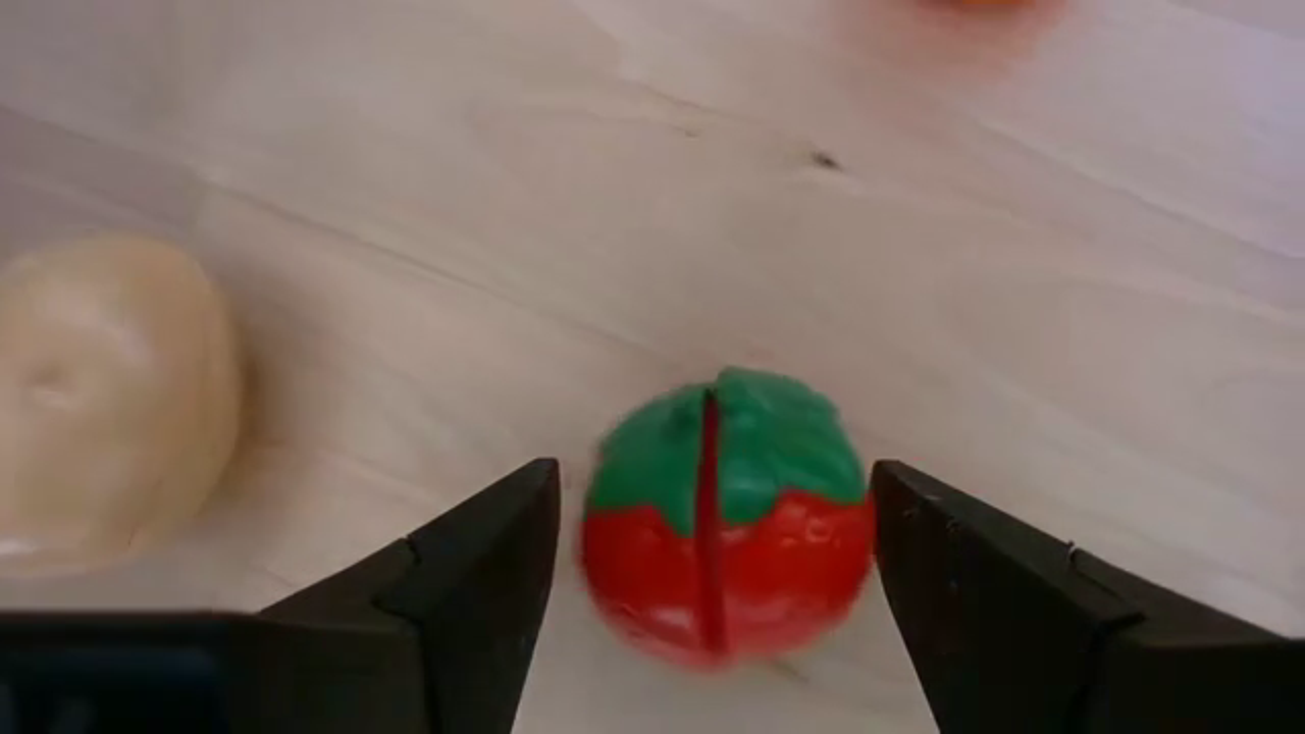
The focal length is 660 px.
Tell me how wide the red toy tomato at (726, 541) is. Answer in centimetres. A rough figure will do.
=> about 4 centimeters
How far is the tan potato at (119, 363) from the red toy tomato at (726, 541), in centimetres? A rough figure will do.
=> about 10 centimeters
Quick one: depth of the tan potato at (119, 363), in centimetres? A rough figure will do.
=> about 10 centimeters
